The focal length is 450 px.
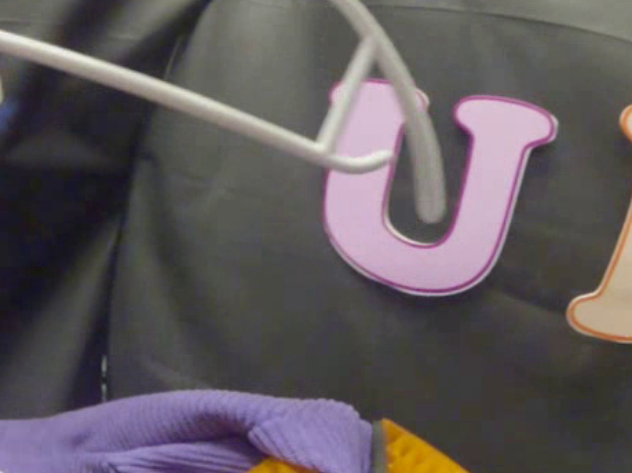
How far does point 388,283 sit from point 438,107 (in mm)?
255

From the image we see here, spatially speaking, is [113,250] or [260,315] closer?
[260,315]

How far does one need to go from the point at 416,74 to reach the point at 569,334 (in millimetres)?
395

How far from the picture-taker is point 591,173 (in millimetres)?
394

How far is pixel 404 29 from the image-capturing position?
0.50 meters

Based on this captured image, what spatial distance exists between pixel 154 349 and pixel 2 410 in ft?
1.09

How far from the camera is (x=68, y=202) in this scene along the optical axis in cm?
66.1

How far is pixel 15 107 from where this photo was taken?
0.51 meters

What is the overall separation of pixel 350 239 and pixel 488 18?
37.3cm

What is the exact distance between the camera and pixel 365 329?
55.8cm

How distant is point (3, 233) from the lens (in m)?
0.56

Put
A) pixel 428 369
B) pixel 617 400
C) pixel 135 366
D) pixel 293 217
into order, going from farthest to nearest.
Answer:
1. pixel 135 366
2. pixel 293 217
3. pixel 428 369
4. pixel 617 400

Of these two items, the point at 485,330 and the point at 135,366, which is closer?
the point at 485,330

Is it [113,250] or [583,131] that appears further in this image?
[113,250]

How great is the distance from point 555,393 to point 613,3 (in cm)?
54.3

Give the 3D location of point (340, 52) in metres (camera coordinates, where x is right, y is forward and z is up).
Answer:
(0.030, 0.561, 0.290)

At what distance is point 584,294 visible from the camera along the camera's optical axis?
0.41m

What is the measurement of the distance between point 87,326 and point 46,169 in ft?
1.08

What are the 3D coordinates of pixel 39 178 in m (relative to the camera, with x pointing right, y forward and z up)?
(-0.444, 0.598, 0.107)

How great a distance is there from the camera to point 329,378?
1.895 ft

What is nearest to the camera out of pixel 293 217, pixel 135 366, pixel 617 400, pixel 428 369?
pixel 617 400

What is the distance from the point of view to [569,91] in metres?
0.40

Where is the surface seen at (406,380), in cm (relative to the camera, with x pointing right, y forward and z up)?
(11.4, 52.5, -20.9)
